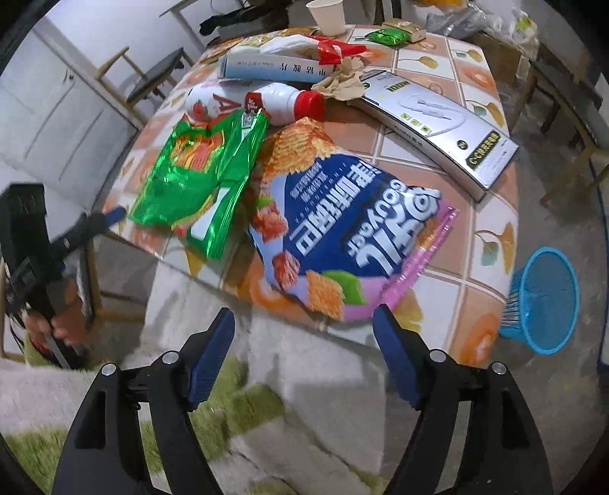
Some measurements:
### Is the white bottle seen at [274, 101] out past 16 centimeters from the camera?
Yep

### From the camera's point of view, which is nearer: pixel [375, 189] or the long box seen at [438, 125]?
Pixel [375, 189]

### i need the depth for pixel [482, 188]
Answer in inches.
5.8 inches

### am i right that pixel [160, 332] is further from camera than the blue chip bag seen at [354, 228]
Yep

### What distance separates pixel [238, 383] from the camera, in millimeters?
206 millimeters

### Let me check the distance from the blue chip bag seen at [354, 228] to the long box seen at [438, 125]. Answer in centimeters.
14.0 centimeters

